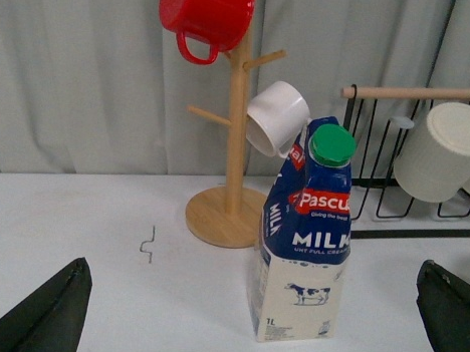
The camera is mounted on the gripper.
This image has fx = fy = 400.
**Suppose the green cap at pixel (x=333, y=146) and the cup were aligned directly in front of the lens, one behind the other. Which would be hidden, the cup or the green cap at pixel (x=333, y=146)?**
The cup

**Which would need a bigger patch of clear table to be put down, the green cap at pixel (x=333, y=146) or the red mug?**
The red mug

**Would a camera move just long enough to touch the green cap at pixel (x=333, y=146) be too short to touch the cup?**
Yes

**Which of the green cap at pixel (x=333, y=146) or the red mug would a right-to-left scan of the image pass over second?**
The red mug

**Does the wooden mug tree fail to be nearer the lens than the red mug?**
Yes

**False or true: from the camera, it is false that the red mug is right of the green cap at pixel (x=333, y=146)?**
True

